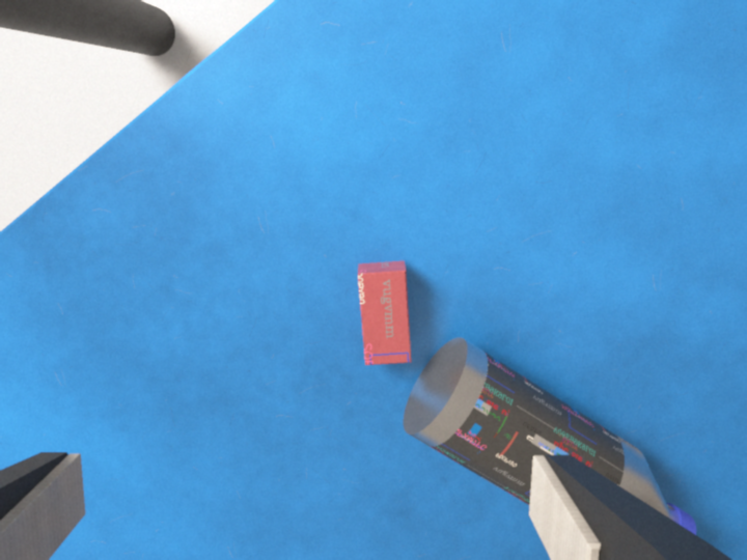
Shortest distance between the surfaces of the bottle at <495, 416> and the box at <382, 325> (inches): 0.7
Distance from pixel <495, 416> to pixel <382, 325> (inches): 3.4
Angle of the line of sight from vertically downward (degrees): 17
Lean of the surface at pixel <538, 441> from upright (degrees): 63
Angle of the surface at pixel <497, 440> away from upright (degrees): 84
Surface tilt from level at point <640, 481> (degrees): 47
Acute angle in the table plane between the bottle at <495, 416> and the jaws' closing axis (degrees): 32
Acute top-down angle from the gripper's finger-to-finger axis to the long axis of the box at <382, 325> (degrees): 85
